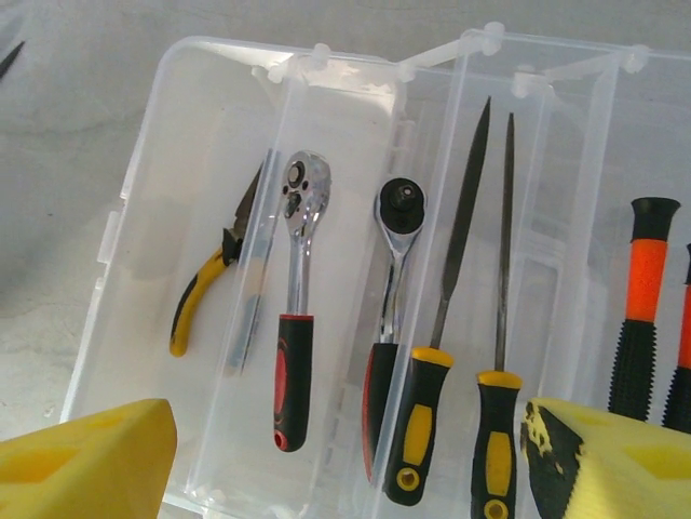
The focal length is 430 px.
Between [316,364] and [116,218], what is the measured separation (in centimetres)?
15.8

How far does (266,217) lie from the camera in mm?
245

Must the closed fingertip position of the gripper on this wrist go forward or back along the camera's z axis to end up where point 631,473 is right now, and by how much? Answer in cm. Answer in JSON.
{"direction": "back", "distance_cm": 3.2}

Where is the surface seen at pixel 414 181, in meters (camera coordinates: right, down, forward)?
(0.040, -0.044, 0.232)

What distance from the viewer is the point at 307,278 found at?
217 millimetres

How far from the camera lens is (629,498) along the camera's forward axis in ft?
0.197

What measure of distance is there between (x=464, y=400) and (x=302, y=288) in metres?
0.092

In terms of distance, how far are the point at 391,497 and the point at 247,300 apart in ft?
0.549

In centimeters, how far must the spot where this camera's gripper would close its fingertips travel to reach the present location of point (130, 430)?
4.3

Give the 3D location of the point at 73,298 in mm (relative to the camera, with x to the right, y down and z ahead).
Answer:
(-208, 30, 329)

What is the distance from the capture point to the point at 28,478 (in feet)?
0.222

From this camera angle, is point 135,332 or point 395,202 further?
point 135,332

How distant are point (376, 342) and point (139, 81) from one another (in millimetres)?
295

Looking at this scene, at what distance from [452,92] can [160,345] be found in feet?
0.858

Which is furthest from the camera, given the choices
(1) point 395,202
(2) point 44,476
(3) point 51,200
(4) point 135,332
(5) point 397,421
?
(3) point 51,200

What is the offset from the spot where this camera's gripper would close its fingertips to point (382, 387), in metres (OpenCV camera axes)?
(0.018, 0.024, 0.107)

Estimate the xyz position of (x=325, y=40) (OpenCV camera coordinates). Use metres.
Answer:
(-0.012, -0.171, 0.327)

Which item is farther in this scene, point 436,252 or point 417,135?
point 417,135

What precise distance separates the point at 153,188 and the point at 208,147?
0.241ft

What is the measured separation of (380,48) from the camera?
320mm

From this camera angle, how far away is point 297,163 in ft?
0.714

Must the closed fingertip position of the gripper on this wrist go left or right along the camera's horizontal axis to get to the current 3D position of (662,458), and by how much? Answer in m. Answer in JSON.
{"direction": "right", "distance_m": 0.051}

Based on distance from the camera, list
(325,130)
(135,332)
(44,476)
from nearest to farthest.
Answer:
(44,476) < (325,130) < (135,332)

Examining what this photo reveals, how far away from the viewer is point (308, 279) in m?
0.218

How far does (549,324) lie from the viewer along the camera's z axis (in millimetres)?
277

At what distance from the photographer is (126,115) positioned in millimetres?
344
